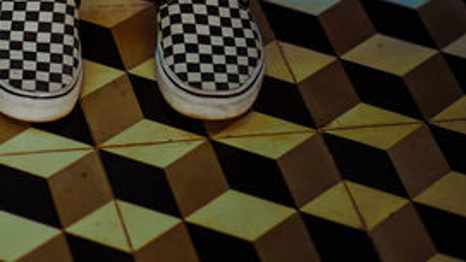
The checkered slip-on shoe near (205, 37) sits 1.28 m from the camera.
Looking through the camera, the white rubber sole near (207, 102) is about 1.24 m away.
